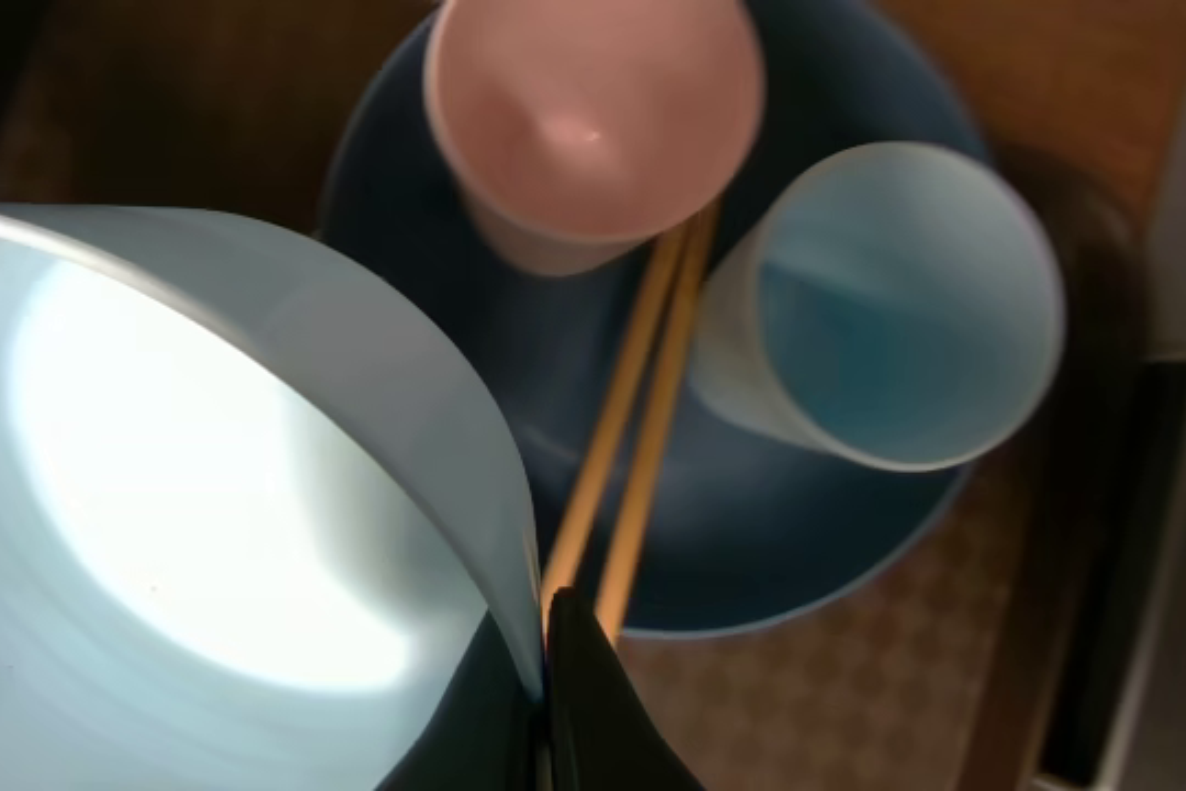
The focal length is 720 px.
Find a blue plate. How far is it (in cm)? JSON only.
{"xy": [782, 524], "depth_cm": 22.5}
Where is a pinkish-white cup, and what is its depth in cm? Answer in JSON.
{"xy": [534, 128], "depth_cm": 24.2}
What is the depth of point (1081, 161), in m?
0.27
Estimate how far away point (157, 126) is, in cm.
24.2
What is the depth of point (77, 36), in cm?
24.2
